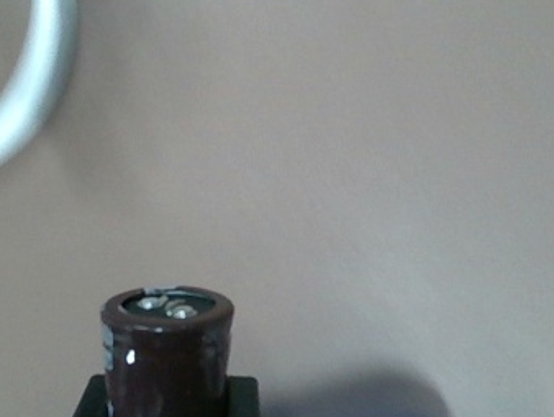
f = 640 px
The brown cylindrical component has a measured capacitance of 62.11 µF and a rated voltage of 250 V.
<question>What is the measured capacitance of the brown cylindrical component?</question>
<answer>62.11 µF</answer>
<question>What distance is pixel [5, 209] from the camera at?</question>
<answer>about 28.5cm</answer>
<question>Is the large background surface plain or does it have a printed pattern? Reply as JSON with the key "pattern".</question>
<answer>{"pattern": "plain"}</answer>
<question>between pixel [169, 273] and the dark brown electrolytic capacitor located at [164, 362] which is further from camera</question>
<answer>pixel [169, 273]</answer>
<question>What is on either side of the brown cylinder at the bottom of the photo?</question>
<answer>Black gripper jaws</answer>
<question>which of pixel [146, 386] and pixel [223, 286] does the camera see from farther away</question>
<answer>pixel [223, 286]</answer>
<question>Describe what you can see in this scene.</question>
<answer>A shiny dark brown cylinder with two metallic spots on its top stands near the bottom, with black gripper parts beside it. Behind it is a greyish-beige surface with a dark shadow near the bottom. Part of a curved, silvery object shows in the top left corner.</answer>
